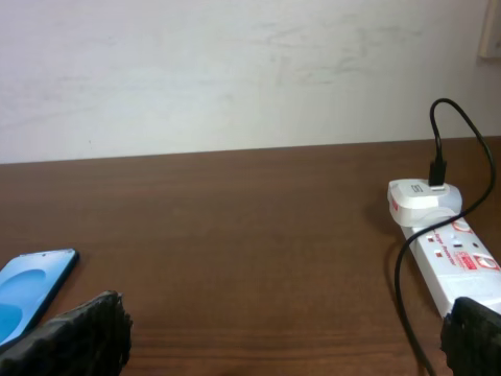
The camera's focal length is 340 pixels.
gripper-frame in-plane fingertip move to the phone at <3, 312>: 264 millimetres to the left, 162 millimetres down.
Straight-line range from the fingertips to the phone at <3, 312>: 348 millimetres.
